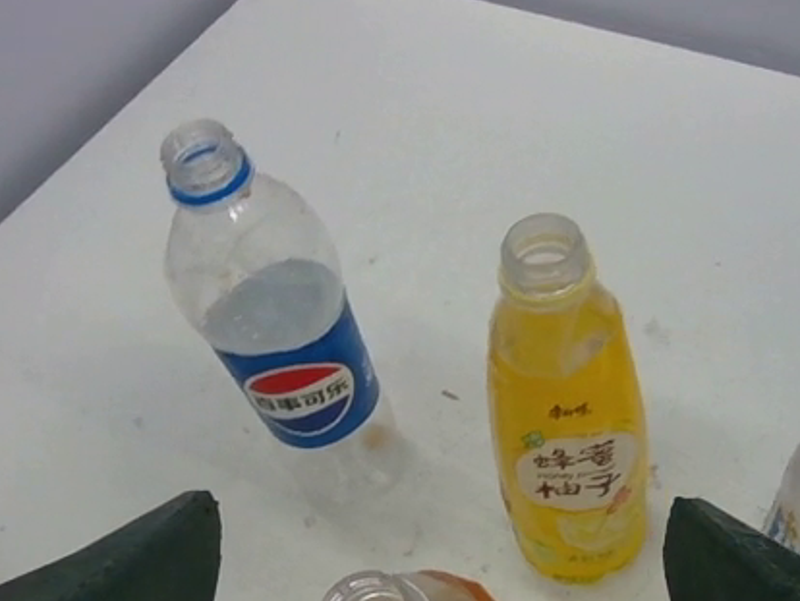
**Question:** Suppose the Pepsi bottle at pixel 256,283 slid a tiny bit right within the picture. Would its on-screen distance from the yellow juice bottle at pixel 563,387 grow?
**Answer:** no

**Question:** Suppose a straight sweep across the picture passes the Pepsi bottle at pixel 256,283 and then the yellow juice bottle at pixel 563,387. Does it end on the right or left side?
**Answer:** right

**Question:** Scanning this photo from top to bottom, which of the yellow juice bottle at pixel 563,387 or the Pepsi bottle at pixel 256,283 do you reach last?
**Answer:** the yellow juice bottle

